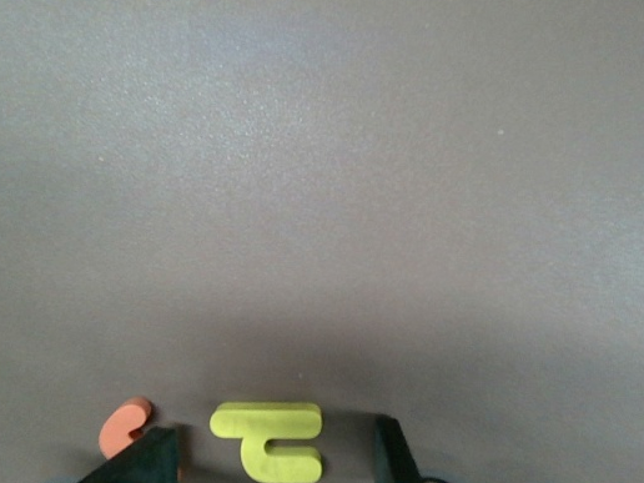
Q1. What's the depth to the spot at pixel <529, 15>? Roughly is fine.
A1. ~0.15 m.

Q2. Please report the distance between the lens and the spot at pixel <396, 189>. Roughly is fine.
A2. ~0.15 m.

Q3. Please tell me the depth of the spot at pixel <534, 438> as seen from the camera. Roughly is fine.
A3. ~0.15 m.

